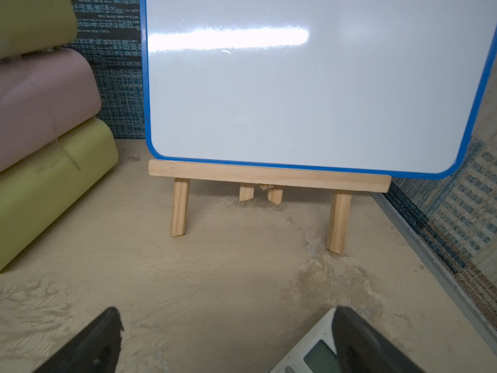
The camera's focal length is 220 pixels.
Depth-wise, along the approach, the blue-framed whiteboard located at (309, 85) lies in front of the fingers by 15.6 cm.
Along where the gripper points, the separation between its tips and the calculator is 2.9 cm.
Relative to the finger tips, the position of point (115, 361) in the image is lower.
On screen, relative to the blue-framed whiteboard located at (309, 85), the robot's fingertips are lower.
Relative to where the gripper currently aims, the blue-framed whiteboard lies 7.1 cm to the right and 8.1 cm up.
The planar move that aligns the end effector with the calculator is 5.2 cm to the right and 8.8 cm down.
